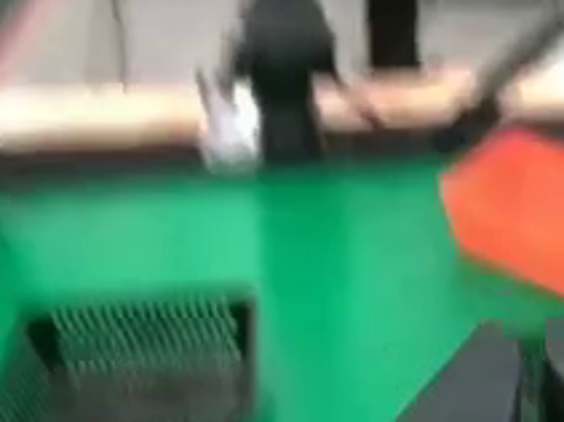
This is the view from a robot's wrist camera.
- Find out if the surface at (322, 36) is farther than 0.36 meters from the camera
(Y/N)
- Y
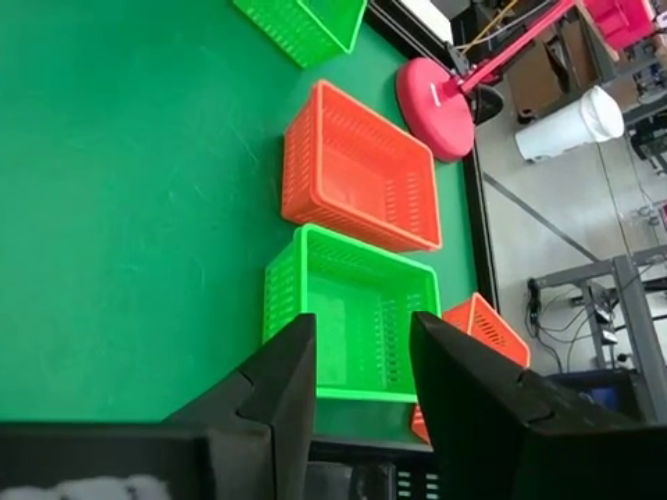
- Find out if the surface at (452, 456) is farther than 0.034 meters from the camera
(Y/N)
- Y
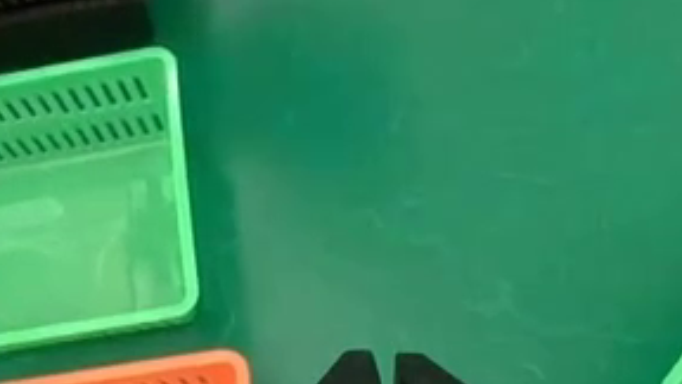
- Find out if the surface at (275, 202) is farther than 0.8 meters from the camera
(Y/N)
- N
